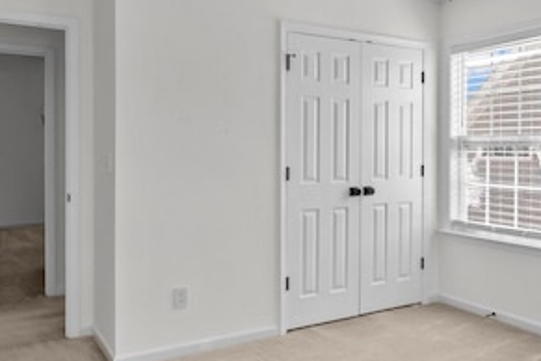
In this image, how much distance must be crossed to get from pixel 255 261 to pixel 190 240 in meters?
0.48

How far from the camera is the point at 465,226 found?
462 centimetres

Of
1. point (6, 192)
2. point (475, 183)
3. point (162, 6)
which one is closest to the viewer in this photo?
point (162, 6)

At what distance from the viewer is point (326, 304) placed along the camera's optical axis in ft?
14.2

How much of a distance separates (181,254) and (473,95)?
247 centimetres

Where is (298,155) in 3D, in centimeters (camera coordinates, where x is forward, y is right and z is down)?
(417, 20, -17)

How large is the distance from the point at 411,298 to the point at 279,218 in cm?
139

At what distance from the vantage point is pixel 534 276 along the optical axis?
3939mm

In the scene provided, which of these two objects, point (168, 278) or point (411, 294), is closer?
point (168, 278)

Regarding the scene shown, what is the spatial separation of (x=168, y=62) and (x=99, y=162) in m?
0.80

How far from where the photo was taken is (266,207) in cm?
407

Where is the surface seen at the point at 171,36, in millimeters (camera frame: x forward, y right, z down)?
(3725, -583, -872)

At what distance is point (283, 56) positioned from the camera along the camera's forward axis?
160 inches

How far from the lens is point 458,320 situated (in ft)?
14.0

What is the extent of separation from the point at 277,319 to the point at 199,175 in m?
1.12

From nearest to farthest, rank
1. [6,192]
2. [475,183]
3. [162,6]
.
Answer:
[162,6], [475,183], [6,192]

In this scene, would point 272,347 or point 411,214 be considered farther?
point 411,214

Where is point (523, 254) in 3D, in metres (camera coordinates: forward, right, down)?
(4.02, 1.75, 0.51)

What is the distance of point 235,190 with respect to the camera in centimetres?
395

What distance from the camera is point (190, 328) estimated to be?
3.82 meters

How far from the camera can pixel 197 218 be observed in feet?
12.6

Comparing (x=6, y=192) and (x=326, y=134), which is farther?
(x=6, y=192)

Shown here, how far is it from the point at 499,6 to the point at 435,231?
1.80m
